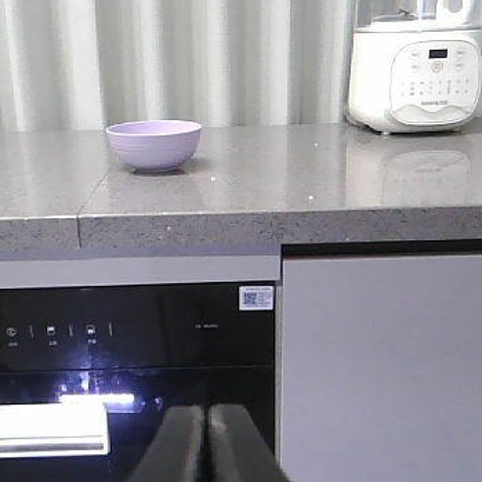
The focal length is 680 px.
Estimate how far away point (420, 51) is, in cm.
108.8
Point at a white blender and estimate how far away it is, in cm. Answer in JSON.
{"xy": [416, 68], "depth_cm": 109.5}
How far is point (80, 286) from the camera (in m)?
0.79
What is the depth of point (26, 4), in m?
1.27
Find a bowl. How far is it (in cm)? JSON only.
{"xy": [155, 147], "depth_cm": 89.7}
